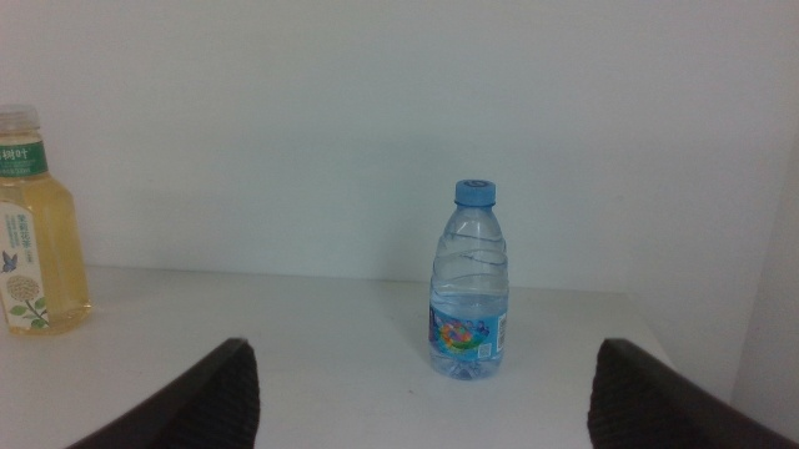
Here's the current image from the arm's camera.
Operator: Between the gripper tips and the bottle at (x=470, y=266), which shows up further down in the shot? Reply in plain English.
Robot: In the shot, the gripper tips appear further down.
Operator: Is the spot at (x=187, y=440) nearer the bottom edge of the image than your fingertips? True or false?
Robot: True.
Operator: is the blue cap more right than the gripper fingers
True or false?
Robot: True.
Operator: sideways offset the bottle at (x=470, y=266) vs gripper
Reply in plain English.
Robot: Taken left-right from the claw, the bottle at (x=470, y=266) is located 4.9 cm right.
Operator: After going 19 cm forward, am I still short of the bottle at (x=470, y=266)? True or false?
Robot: True.
